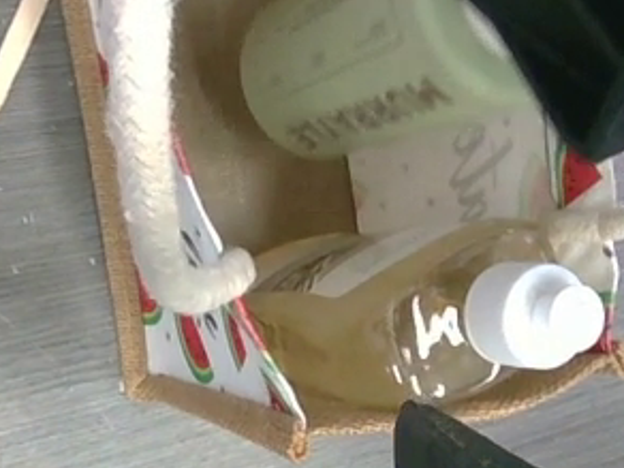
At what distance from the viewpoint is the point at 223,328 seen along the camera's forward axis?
25.3 cm

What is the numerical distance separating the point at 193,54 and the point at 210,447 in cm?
18.3

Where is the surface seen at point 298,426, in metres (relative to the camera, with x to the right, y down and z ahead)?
(-0.004, 0.054, 0.232)

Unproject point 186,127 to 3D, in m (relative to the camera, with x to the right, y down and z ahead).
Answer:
(-0.058, -0.049, 0.387)

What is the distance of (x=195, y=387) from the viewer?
29.3cm

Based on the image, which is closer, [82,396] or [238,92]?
[82,396]

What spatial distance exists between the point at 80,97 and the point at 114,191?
4.5cm

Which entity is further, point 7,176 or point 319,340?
point 7,176

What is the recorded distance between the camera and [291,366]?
0.284m

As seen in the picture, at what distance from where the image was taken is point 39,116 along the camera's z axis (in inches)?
14.06

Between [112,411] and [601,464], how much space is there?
0.291 meters

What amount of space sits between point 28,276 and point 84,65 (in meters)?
0.093

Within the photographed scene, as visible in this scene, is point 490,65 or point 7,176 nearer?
point 490,65

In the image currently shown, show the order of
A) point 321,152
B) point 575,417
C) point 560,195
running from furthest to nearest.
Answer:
1. point 575,417
2. point 321,152
3. point 560,195

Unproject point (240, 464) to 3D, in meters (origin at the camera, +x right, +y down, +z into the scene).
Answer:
(-0.034, 0.110, 0.392)

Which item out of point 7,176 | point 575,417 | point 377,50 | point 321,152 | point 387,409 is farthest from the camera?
point 575,417

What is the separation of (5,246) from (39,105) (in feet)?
0.207

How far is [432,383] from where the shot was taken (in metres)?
0.259

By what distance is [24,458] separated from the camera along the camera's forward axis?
345 mm

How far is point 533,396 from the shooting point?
271mm

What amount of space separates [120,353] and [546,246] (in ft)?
0.589

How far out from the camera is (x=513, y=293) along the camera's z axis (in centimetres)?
24.2

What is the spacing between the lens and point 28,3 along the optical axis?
35.7 cm
